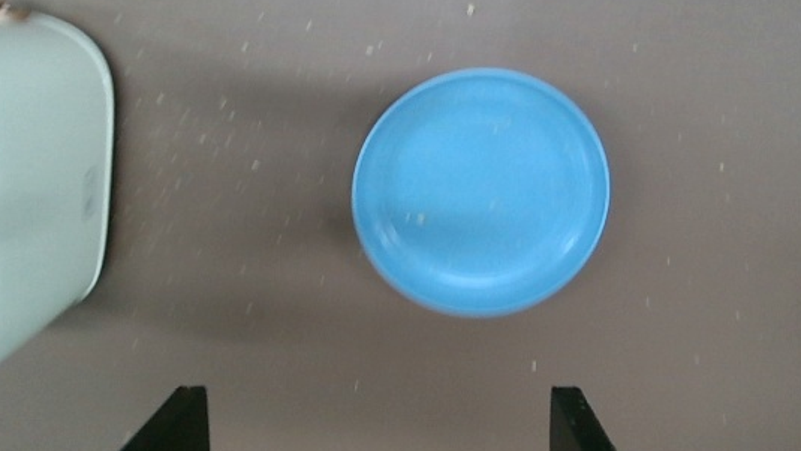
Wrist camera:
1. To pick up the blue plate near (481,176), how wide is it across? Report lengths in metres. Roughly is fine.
0.20 metres
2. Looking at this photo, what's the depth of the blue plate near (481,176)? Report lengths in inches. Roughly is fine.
18 inches
